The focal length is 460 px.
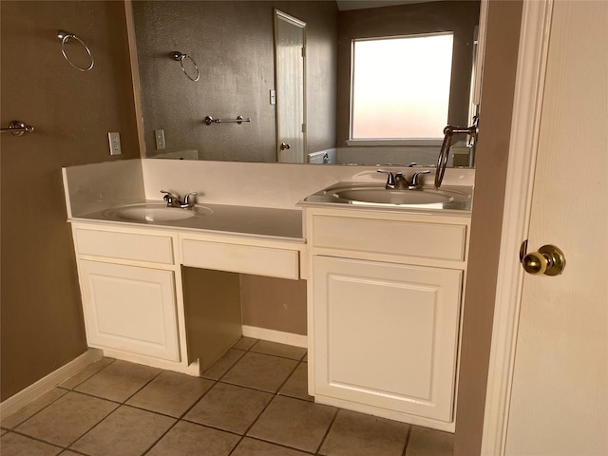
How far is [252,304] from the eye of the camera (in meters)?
2.40

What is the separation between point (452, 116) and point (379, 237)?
69 cm

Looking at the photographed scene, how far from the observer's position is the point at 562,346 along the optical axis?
0.94 metres

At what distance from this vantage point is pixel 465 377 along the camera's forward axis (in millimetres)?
1136

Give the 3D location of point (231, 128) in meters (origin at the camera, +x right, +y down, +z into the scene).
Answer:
(-0.36, -0.49, 2.25)

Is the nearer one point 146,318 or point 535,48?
point 535,48

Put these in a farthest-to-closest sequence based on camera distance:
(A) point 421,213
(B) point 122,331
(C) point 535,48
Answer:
(B) point 122,331 > (A) point 421,213 > (C) point 535,48

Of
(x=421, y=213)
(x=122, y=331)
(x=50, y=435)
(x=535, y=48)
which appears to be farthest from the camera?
(x=122, y=331)

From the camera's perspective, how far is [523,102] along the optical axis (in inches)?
36.6

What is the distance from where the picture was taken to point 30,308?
1888 mm

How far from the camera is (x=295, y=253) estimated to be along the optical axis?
1684mm

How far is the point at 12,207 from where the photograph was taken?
5.83ft

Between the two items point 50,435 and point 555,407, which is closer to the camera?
point 555,407

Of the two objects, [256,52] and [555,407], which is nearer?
[555,407]

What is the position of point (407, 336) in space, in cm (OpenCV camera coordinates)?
(36, 38, 161)

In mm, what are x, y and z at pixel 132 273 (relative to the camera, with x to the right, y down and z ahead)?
(-728, 191, 1946)

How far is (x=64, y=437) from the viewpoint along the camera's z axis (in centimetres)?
171

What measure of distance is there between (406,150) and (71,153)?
1.45 metres

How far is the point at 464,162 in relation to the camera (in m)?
1.86

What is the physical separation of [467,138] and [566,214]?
105 centimetres

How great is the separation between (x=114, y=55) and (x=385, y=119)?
130 cm

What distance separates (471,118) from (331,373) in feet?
3.78

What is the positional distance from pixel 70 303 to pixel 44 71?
995 millimetres
